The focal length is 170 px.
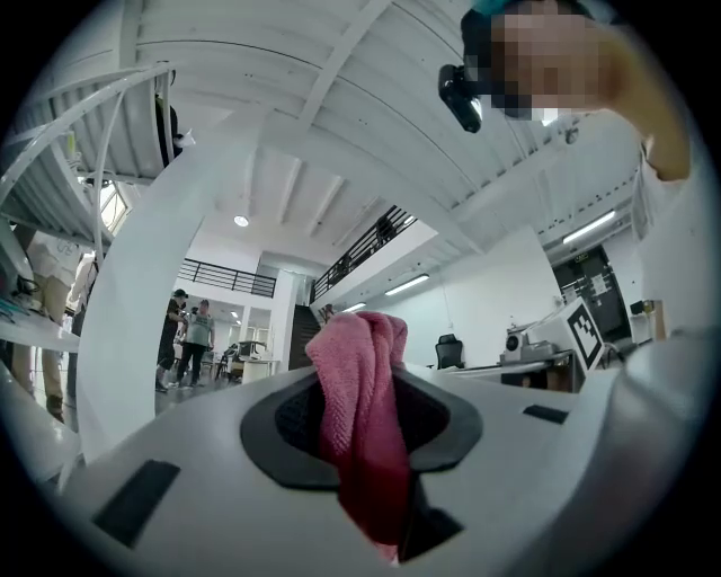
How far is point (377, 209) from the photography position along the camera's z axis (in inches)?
227.67

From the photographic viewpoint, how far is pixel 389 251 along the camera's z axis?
2912mm

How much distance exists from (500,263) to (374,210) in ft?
15.016

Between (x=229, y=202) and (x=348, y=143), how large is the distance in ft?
20.230

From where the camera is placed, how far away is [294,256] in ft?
22.093

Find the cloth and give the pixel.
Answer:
[361, 428]

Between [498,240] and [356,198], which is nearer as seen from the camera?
[498,240]

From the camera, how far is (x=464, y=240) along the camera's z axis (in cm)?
220.2

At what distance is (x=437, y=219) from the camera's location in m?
1.858

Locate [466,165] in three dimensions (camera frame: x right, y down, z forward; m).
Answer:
(1.150, -1.264, 1.418)

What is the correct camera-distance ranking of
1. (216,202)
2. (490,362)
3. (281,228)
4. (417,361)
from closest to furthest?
(490,362), (417,361), (216,202), (281,228)

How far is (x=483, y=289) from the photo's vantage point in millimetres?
2525

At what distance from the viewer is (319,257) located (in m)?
7.304

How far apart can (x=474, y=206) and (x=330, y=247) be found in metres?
6.580

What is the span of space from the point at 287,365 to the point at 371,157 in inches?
102.30

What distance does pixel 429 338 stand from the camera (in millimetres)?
3257

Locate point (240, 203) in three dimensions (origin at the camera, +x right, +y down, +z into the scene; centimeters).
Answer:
(-432.1, -291.6, 512.5)

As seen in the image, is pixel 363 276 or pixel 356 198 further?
pixel 356 198
